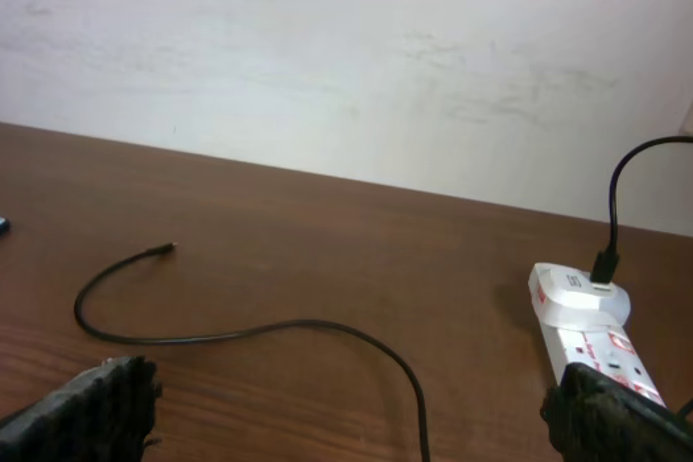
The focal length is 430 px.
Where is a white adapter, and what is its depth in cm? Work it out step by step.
Pixel: (581, 309)
Edges: (548, 351), (622, 326)
Size in pixels = sqrt((622 - 548)**2 + (351 - 326)**2) = 78 px
Physical size ~ 6.4 cm
Distance = focal length * physical size / size in pixels = 430 * 6.4 / 78 = 35.3 cm
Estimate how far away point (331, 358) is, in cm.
32.6
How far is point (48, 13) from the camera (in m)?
0.586
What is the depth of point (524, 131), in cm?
56.4
